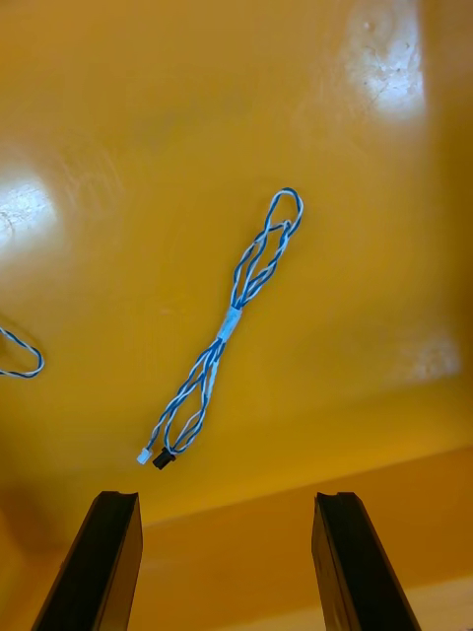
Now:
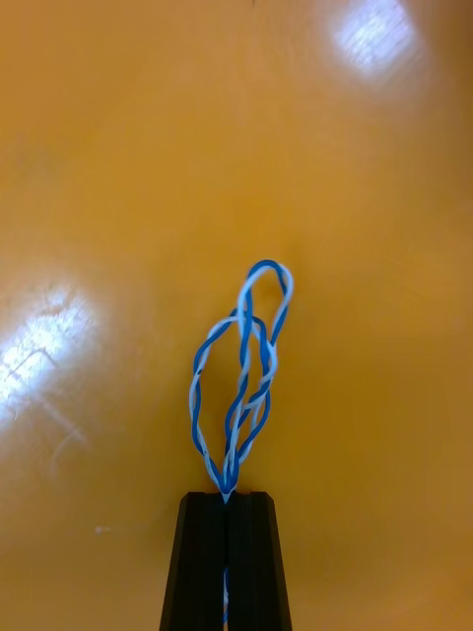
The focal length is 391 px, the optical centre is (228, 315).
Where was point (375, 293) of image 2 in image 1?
[356, 242]
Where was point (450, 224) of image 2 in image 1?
[401, 224]
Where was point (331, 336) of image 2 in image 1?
[327, 255]
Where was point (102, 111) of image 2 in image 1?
[271, 96]
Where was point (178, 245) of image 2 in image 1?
[277, 179]
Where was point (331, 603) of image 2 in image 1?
[265, 398]
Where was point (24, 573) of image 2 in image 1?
[104, 325]
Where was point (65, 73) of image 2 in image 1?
[262, 69]
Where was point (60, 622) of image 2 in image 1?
[111, 362]
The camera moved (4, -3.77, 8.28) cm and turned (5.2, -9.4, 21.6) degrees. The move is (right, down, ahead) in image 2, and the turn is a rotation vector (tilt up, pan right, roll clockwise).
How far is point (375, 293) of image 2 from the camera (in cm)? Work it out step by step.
Same point in image 1: (356, 242)
Lens distortion: small
Without the rotation = (356, 242) rotated by (-5.2, 9.4, -21.6) degrees = (395, 218)
Parallax in y = 218 - 293 = -75 px
Pixels from centre = 218 - 315 = -97 px
Depth = (focal length × move down - pixels from centre × move ahead) / parallax = (391 × (-3.77) - (-97) × 8.28) / (-75) = (-1474.07 - (-803.16)) / (-75) = -670.91 / (-75) = 8.9 cm
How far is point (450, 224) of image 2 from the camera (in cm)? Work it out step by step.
Same point in image 1: (401, 224)
Lens distortion: small
Without the rotation = (401, 224) rotated by (-5.2, 9.4, -21.6) degrees = (434, 182)
Parallax in y = 182 - 224 = -42 px
Pixels from centre = 182 - 315 = -133 px
Depth = (focal length × move down - pixels from centre × move ahead) / parallax = (391 × (-3.77) - (-133) × 8.28) / (-42) = (-1474.07 - (-1101.24)) / (-42) = -372.83 / (-42) = 8.9 cm
